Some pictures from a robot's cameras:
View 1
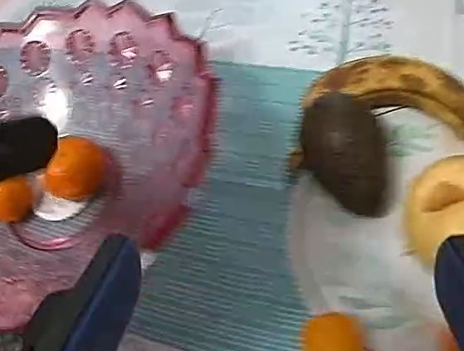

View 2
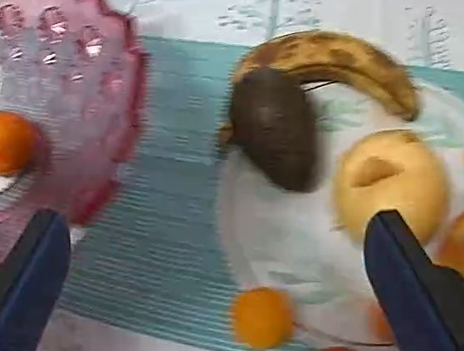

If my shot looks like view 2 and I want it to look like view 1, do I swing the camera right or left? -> Left
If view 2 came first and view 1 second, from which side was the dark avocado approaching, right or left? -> Left
